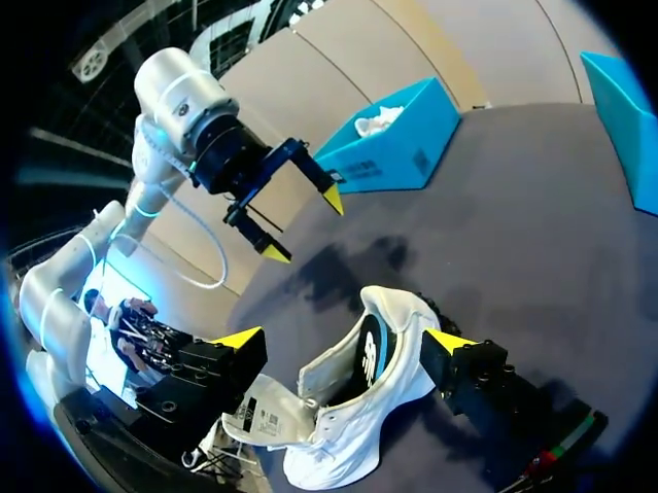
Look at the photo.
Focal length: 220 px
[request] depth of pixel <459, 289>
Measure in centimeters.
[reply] 22.7 centimeters.
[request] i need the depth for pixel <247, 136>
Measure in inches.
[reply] 6.9 inches.
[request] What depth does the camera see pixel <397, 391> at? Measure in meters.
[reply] 0.149 meters.
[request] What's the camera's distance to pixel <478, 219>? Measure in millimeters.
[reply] 258 millimeters.
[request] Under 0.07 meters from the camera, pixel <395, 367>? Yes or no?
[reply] No.
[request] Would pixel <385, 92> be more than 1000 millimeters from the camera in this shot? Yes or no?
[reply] Yes.
